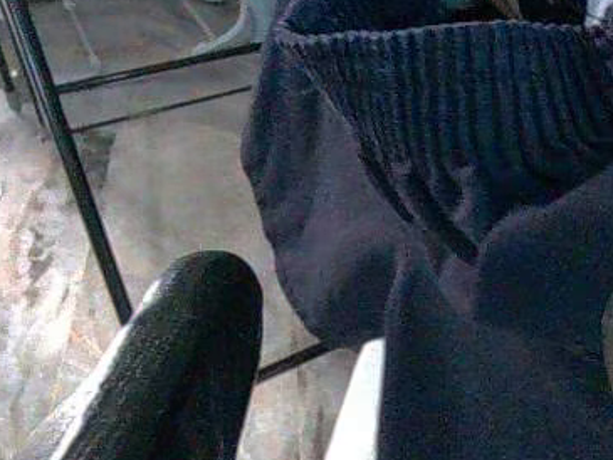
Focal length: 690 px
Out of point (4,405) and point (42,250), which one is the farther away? I think point (42,250).
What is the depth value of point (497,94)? Close to 125 millimeters.
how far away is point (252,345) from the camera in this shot The camera is 96 millimeters from point (252,345).
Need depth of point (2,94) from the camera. I'd estimate 1317 millimeters.
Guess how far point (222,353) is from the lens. Estimated at 80 millimeters.
